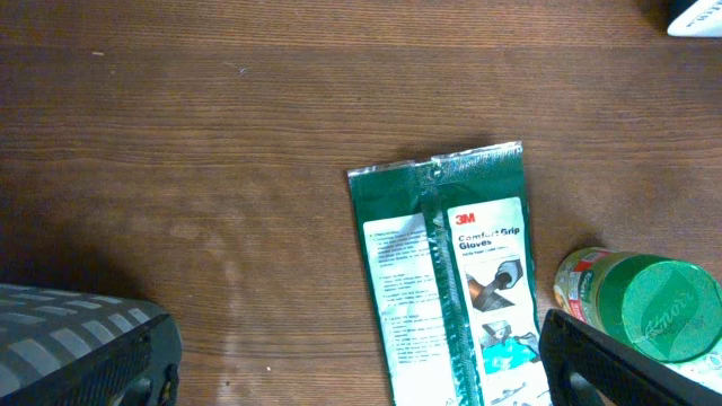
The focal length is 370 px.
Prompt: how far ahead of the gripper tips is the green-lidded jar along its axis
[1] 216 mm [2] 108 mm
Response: [2] 108 mm

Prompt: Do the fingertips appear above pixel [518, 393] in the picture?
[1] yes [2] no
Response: [1] yes

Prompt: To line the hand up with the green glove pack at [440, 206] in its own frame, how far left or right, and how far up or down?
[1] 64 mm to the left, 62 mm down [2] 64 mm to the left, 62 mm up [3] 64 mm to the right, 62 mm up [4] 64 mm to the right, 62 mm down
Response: [4] 64 mm to the right, 62 mm down

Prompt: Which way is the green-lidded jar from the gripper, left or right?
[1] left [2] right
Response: [2] right

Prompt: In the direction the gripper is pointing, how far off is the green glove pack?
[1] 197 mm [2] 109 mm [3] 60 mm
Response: [1] 197 mm

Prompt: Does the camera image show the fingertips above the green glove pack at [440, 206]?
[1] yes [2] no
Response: [2] no

